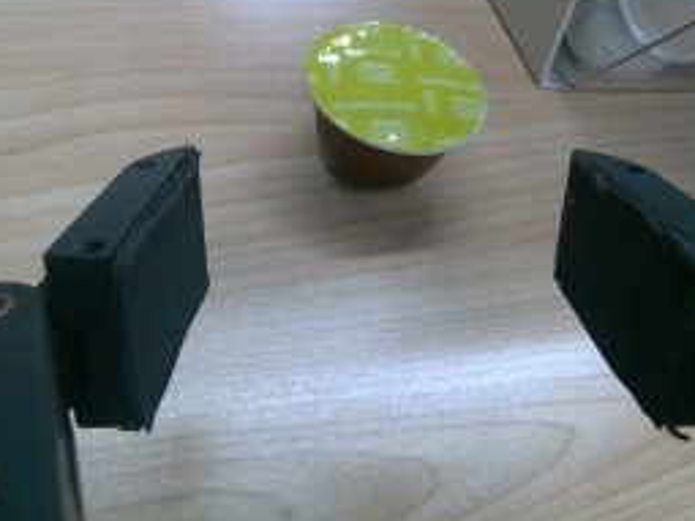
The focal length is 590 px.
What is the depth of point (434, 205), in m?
0.190
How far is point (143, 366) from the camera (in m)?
0.078
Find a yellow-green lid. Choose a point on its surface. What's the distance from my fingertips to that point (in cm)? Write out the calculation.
Where the fingertips would meet: pixel (372, 173), depth: about 10.8 cm
Yellow-green lid: pixel (396, 85), depth: about 16.6 cm
Ahead = object depth - fingertip depth = 16.6 - 10.8 = 5.8 cm
Right of the fingertips: about 0.9 cm
Down from the fingertips: about -2.7 cm
Total distance = sqrt(ahead^2 + right^2 + down^2) = sqrt(5.8^2 + 0.9^2 + (-2.7)^2) = 6.5 cm
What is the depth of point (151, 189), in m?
0.087
